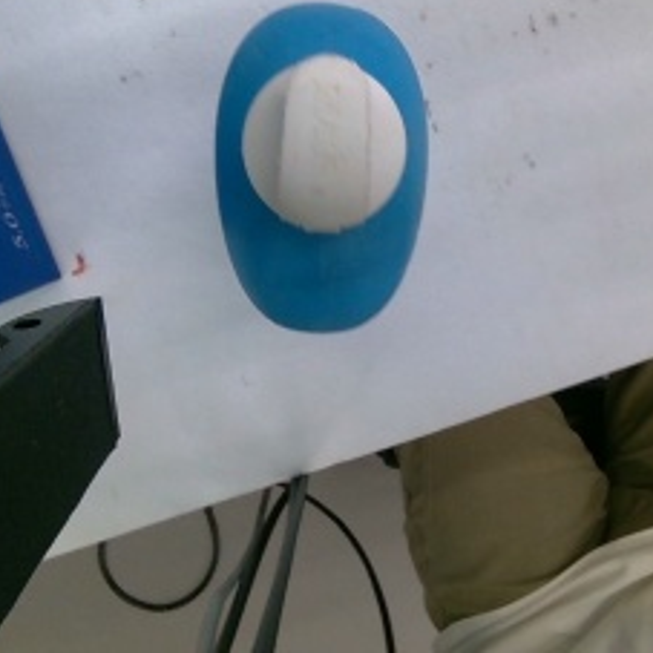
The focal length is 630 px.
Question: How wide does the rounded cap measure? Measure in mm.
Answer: 32 mm

